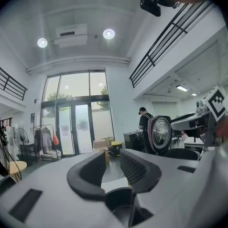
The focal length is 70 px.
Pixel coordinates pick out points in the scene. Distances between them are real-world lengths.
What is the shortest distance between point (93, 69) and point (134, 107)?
123.37 inches

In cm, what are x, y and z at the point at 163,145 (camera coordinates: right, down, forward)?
(37.8, 24.1, 42.2)

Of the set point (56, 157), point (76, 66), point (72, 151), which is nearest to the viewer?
point (56, 157)

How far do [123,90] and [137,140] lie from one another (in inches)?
93.67

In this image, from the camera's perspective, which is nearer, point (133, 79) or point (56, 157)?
point (56, 157)

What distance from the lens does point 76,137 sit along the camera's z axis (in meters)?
2.57

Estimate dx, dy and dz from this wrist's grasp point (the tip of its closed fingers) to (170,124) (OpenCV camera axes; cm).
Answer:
(45.6, 2.6, 34.9)

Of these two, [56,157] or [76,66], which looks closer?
[56,157]

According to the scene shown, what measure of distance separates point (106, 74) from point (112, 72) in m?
0.35

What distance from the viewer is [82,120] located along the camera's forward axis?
2.80m

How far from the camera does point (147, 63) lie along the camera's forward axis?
85.27 inches

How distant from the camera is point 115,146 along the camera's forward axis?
90.69 inches

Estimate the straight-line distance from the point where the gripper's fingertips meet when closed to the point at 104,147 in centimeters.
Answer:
247.6

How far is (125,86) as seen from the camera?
3351 millimetres

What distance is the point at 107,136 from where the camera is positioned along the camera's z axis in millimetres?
2914

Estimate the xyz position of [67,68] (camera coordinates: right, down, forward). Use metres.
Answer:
(-2.489, -2.520, 2.836)

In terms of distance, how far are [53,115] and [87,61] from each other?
3202 millimetres

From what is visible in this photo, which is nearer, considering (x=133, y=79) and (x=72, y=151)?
(x=72, y=151)

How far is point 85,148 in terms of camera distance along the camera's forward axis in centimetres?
258.3

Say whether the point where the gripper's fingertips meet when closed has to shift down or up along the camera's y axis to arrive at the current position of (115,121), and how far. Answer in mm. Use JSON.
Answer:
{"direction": "down", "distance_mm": 285}

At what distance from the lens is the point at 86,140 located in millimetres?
2667

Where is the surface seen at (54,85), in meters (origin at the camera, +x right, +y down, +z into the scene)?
(-3.140, -1.544, 2.753)

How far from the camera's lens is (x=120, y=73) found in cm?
346.1

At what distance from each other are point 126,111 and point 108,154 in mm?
2012

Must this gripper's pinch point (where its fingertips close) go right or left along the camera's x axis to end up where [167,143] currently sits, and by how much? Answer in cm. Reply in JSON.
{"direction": "right", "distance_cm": 42.3}

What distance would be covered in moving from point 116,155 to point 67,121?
249.8 centimetres

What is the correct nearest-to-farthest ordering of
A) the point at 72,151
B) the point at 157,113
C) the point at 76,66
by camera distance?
the point at 72,151 < the point at 76,66 < the point at 157,113
